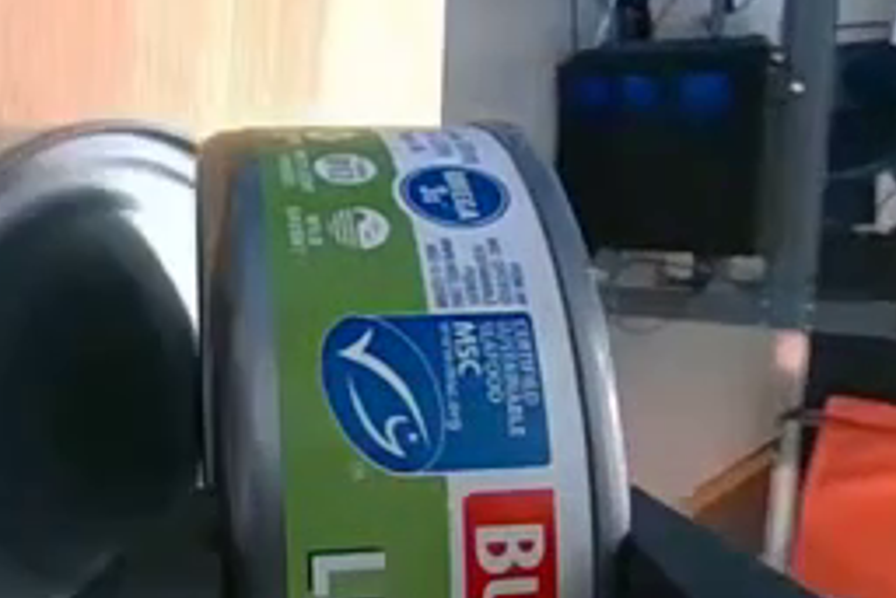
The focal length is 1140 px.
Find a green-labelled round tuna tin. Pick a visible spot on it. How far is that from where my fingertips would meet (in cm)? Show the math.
Where the fingertips would meet: at (432, 536), depth ≈ 10.9 cm
Green-labelled round tuna tin: at (414, 417), depth ≈ 9.0 cm
Ahead = object depth − fingertip depth = 9.0 − 10.9 = -1.9 cm
Right of the fingertips ≈ -0.3 cm
Down from the fingertips ≈ -1.3 cm
Straight-line distance = √(ahead² + right² + down²) = √((-1.9)² + (-0.3)² + (-1.3)²) = 2.3 cm
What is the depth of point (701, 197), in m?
2.605
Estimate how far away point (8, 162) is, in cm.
13.8
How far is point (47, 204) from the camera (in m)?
0.138
